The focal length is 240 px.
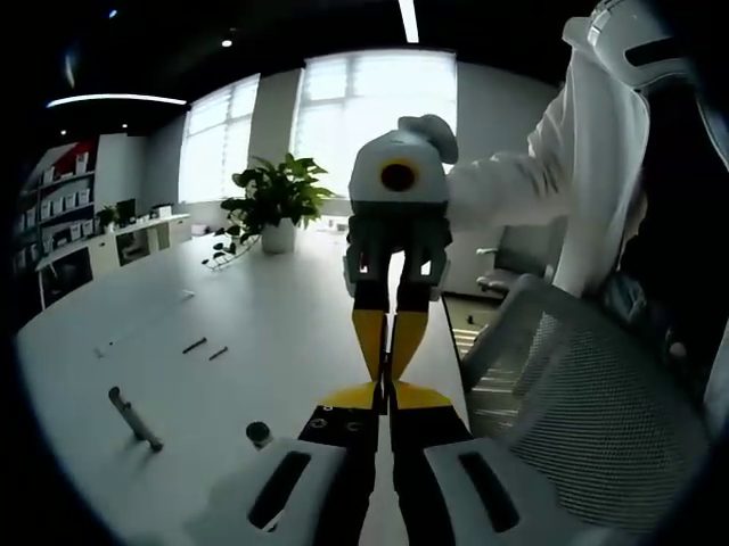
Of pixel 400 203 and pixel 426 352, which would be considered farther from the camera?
pixel 426 352

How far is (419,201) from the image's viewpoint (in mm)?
172

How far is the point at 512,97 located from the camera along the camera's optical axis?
5.642 feet

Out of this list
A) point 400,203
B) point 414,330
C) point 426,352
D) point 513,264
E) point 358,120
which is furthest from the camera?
point 358,120

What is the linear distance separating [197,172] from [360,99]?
9.306 ft

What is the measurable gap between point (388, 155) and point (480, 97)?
2.647 m

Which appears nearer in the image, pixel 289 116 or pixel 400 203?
pixel 400 203

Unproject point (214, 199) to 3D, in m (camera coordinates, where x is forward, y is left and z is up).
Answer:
(2.833, 2.445, 1.153)

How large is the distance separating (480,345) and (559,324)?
122mm

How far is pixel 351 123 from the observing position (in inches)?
86.79

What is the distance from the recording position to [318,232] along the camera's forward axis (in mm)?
1232

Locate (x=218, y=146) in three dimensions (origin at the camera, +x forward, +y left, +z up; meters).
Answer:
(2.610, 2.417, 1.966)

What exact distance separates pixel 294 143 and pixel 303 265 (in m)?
2.383

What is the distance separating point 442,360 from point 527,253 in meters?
1.806

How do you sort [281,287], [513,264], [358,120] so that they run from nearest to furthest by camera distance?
[281,287]
[513,264]
[358,120]

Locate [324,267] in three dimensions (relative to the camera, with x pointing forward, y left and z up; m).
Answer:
(0.695, 0.162, 0.028)

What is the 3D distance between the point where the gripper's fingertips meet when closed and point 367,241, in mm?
109

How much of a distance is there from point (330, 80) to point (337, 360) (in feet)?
9.810

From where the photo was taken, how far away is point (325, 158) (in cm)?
238.1

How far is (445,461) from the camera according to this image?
50mm

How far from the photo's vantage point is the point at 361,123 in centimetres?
218.7

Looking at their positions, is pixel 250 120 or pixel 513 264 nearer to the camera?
pixel 513 264

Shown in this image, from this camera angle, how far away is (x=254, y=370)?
10.77 inches

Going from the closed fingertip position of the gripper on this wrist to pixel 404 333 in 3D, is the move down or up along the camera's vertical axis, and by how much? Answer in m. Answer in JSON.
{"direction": "up", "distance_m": 0.024}

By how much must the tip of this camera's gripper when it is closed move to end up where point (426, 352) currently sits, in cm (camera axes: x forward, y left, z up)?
(23.8, -6.9, -5.7)

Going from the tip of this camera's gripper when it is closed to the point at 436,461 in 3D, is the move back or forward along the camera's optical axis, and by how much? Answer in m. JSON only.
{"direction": "back", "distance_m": 0.064}

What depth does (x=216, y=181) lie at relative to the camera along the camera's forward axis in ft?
9.119
